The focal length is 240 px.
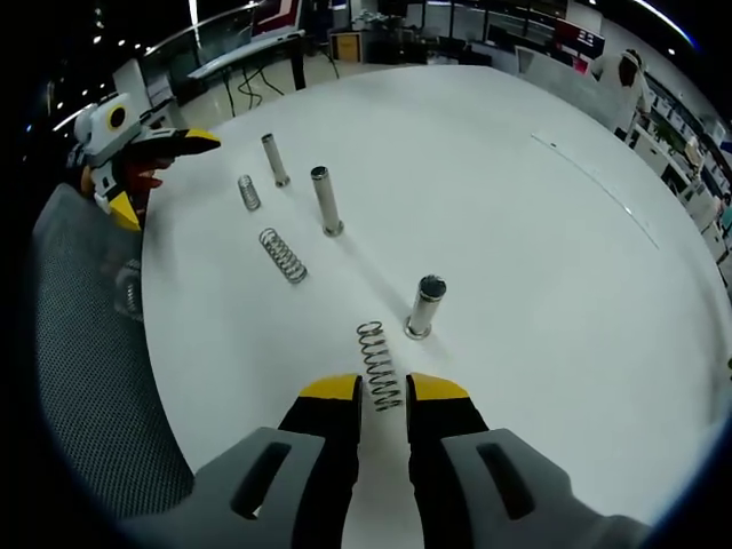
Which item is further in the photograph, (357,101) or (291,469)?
(357,101)

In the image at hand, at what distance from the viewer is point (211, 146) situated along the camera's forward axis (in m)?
0.202

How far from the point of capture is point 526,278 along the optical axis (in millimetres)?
161

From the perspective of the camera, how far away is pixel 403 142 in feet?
0.866

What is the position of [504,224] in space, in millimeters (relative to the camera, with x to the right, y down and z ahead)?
(114, -40, 190)

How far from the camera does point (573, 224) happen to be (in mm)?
192

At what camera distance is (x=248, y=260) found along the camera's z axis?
0.591 ft

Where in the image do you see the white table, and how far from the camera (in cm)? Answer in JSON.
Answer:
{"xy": [549, 263], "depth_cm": 16.8}

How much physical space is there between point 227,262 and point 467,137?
0.318 metres

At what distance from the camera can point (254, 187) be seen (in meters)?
0.232

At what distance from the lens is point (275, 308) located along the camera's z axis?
157 millimetres

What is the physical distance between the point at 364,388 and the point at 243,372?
0.081 metres

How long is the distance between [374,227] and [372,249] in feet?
0.074

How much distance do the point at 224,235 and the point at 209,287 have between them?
0.186 feet

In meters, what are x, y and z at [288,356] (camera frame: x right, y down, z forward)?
(-0.055, 0.055, 0.139)

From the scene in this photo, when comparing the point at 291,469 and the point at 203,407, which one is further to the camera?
the point at 203,407

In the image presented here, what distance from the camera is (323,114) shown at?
327 millimetres

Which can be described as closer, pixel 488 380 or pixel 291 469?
pixel 291 469
